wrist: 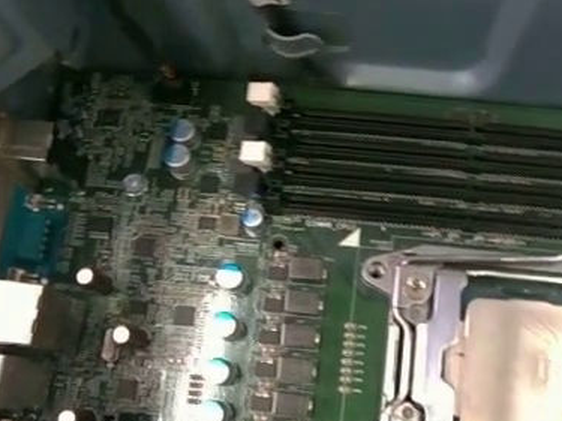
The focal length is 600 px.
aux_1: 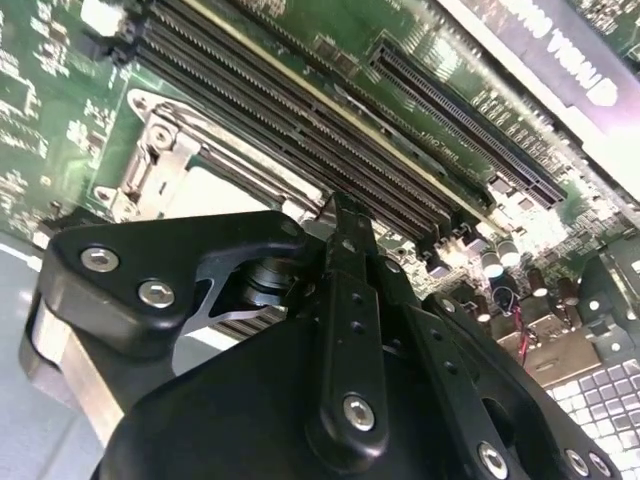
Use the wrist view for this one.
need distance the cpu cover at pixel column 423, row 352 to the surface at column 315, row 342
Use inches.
1.3 inches
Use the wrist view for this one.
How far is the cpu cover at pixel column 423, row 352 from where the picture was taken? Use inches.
6.7 inches
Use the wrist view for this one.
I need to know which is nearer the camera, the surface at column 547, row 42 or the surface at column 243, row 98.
the surface at column 547, row 42
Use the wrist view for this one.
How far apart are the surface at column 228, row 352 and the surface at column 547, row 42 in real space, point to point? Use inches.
5.2 inches
